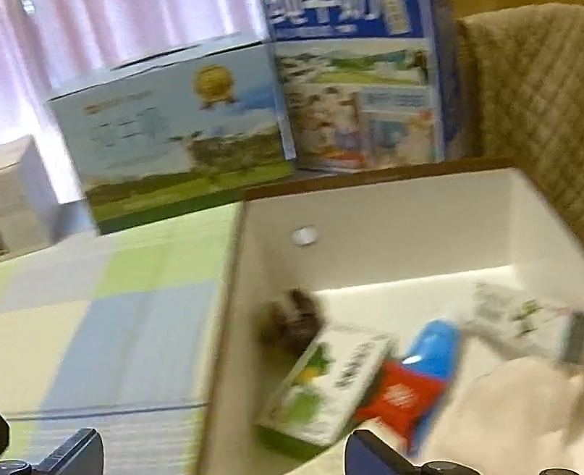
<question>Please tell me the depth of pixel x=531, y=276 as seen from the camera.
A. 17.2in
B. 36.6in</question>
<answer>A.</answer>
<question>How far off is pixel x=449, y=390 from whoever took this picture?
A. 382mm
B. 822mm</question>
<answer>A.</answer>
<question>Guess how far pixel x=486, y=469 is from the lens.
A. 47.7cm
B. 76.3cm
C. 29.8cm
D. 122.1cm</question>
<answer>C.</answer>
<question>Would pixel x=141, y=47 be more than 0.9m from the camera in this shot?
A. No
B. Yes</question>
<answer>B.</answer>
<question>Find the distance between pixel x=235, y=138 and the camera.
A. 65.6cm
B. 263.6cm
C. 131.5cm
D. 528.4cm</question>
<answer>A.</answer>
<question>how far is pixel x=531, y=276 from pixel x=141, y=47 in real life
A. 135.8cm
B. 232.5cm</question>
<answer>A.</answer>
